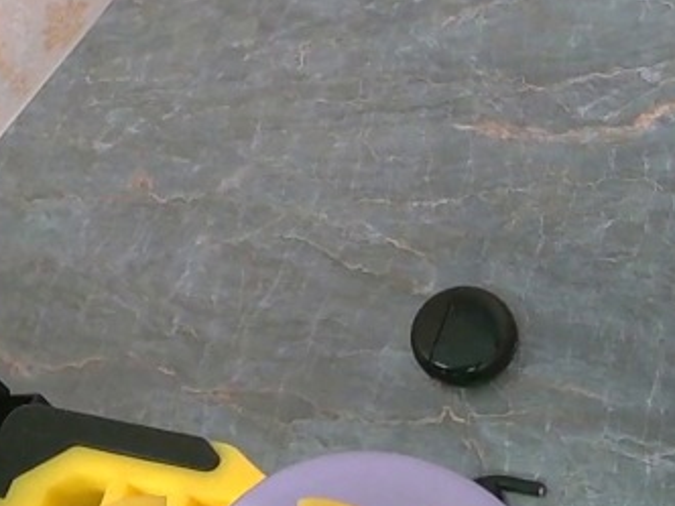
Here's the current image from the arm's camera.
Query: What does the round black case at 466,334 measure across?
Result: 4.8 cm
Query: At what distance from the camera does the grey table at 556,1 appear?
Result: 46.5 cm
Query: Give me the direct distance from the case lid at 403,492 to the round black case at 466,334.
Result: 27.6 cm
